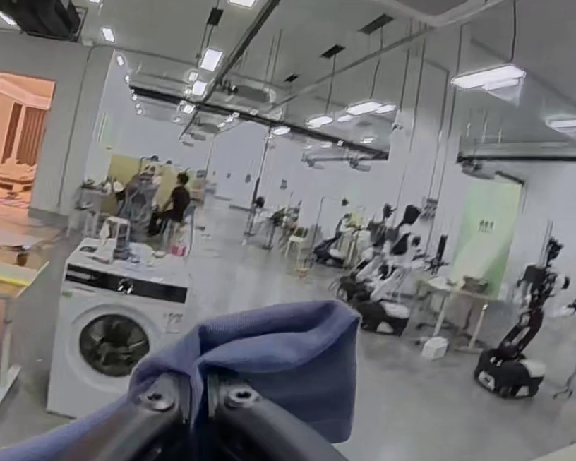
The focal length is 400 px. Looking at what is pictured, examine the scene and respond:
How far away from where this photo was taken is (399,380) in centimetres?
352.9

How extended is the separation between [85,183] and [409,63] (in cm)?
625.1

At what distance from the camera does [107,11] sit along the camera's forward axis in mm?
7218

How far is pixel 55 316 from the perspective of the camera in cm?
286.5

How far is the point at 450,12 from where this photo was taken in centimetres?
316.4

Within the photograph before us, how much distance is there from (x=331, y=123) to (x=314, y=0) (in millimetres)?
2635

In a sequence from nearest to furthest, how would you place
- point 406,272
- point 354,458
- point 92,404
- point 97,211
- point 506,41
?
point 92,404, point 354,458, point 406,272, point 97,211, point 506,41

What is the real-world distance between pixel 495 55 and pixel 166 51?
23.418ft

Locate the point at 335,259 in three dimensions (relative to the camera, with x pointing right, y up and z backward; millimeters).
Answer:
(1004, -605, -8400)

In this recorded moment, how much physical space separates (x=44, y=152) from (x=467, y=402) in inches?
261.89

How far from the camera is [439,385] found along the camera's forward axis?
11.669 ft

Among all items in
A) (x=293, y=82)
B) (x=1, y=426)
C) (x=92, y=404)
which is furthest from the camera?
(x=293, y=82)

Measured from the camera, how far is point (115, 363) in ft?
5.888

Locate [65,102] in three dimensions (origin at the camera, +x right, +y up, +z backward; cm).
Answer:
(-355.8, 208.3, -555.8)

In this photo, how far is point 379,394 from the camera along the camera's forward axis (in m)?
3.171

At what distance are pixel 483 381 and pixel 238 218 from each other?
18.773 ft

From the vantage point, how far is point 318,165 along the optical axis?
27.651 ft

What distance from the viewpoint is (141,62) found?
7.672 m

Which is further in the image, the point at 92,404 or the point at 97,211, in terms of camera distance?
the point at 97,211

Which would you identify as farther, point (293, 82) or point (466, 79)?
point (293, 82)

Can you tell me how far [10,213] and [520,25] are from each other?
380.02 inches

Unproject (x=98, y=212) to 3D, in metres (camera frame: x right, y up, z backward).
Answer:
(-2.947, 0.252, -5.777)
